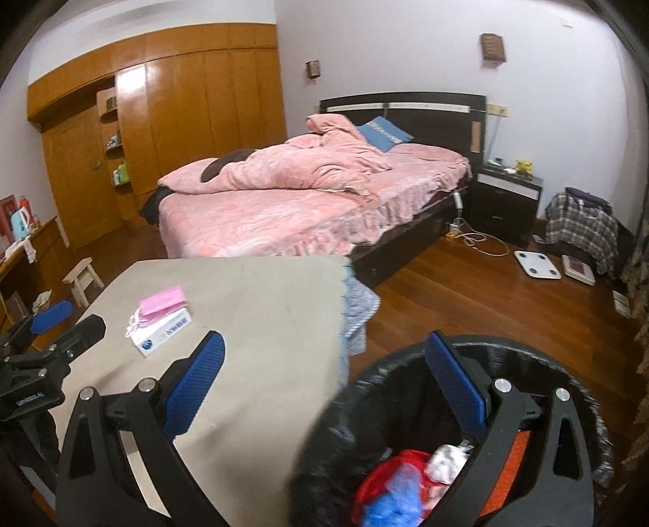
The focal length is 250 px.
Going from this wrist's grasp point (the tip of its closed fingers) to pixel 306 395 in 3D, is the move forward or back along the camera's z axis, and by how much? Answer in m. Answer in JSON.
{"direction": "forward", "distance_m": 0.114}

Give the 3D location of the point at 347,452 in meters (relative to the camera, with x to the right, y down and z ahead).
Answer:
(0.018, 0.155, 0.164)

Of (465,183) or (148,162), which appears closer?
(465,183)

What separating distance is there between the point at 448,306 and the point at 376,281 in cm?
35.8

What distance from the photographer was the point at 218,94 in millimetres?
2417

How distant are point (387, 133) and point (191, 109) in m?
2.353

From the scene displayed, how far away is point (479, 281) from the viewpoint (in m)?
1.118

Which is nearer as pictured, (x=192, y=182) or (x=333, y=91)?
(x=192, y=182)

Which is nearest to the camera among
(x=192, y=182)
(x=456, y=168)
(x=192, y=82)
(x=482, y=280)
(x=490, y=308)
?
(x=490, y=308)

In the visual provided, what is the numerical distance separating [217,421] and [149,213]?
182.5cm

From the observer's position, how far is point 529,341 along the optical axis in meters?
0.752

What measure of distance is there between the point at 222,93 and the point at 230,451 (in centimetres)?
353.6

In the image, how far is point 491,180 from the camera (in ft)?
4.360

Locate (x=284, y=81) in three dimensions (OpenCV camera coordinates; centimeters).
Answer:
(-59.5, -267.3, 284.1)

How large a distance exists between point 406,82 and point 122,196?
11.326 ft

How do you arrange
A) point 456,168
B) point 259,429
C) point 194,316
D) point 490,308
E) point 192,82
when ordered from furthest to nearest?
point 192,82 > point 456,168 > point 490,308 > point 194,316 > point 259,429

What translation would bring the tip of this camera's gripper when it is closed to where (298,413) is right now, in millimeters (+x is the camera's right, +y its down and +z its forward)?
(-29, 115, 95)

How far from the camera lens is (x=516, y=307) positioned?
92.0 cm

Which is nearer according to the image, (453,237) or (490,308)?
(490,308)

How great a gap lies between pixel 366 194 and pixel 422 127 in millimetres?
1403

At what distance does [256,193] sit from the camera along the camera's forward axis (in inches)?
42.18

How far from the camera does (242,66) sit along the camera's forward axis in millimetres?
2403

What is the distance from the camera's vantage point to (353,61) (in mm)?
1970

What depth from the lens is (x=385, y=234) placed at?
3.552 feet

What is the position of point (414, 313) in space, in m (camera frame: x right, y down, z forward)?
(0.380, 0.203, 1.003)

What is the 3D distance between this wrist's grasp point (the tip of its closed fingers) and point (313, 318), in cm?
21.8

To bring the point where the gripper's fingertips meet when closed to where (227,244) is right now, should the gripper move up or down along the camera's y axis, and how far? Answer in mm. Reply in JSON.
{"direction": "up", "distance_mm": 99}
